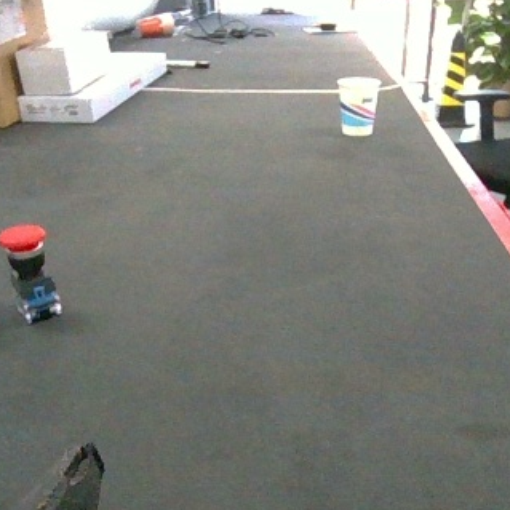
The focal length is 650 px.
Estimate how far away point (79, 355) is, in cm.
52.3
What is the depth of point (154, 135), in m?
1.12
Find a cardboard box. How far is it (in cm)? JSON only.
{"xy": [61, 66], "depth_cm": 115.0}
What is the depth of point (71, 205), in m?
0.83
